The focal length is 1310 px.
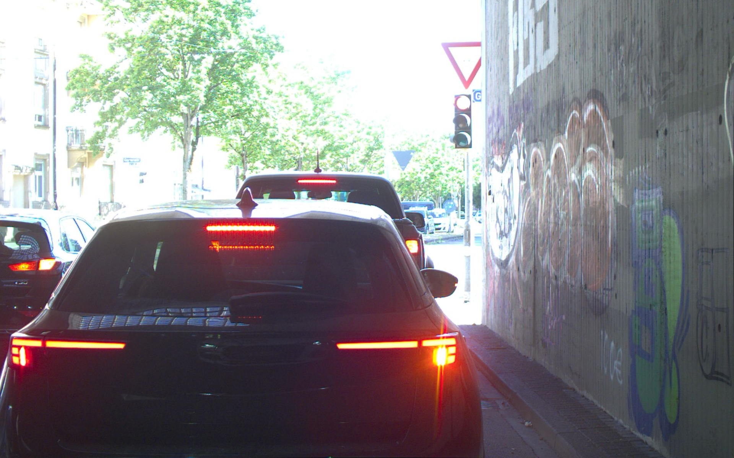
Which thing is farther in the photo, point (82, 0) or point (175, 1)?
point (82, 0)

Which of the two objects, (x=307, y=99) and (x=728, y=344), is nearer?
(x=728, y=344)

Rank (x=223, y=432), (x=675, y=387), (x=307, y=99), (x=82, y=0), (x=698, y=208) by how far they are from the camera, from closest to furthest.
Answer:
(x=223, y=432), (x=698, y=208), (x=675, y=387), (x=82, y=0), (x=307, y=99)

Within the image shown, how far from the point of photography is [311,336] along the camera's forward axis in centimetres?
438

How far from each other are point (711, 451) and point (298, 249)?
2.88 m

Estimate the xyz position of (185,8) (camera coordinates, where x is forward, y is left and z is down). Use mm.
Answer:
(55060, 7545, -9036)

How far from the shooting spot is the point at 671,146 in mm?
7403

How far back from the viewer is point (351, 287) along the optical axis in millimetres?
4517

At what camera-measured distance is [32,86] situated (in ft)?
188

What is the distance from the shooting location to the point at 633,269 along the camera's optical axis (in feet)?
27.3

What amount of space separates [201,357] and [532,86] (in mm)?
8946

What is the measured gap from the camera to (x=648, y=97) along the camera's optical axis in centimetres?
794

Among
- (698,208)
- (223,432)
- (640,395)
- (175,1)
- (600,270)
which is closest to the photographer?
(223,432)

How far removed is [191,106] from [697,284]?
5243 cm

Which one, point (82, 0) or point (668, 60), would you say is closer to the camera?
point (668, 60)

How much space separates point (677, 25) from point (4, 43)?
2000 inches

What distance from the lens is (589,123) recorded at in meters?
9.83

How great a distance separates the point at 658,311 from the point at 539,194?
4.48 meters

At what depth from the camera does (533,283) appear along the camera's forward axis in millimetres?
12672

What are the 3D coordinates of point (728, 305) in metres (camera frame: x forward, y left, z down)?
(6.26, -1.74, 0.39)

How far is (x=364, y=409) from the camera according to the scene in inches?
173

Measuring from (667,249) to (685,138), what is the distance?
0.72 m

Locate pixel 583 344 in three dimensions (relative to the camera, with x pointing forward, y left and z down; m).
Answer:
(9.99, -1.67, 0.91)
